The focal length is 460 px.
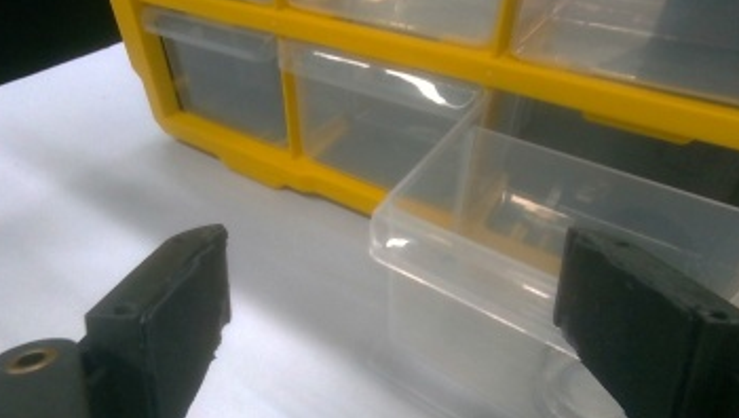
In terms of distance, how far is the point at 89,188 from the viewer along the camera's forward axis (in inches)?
12.40

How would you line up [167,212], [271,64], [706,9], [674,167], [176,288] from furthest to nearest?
1. [167,212]
2. [271,64]
3. [674,167]
4. [706,9]
5. [176,288]

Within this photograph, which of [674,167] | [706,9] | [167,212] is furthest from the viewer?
[167,212]

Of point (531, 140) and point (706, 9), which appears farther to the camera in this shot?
point (531, 140)

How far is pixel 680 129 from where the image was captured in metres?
0.17

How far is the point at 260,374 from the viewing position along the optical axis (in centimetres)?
21.2

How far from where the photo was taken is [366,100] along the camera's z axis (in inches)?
10.01

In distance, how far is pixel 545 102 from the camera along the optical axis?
0.20m

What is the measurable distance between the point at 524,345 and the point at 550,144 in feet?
0.30

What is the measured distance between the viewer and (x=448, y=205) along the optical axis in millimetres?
203

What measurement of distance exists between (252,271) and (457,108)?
143mm

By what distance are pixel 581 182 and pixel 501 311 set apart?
0.08 meters

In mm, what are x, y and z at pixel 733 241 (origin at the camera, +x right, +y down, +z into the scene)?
(128, 12, 166)

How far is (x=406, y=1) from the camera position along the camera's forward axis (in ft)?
0.69

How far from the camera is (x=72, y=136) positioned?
0.37 m

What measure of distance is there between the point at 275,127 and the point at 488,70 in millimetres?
155

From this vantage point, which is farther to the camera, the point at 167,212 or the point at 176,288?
the point at 167,212

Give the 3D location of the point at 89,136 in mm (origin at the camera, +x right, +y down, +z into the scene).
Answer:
(-230, -60, 367)

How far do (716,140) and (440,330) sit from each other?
12.1 centimetres

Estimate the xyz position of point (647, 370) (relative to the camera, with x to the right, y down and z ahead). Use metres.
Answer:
(0.043, 0.025, 0.072)

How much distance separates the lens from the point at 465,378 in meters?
0.20

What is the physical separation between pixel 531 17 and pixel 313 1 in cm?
10.9

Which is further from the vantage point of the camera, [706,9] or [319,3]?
[319,3]
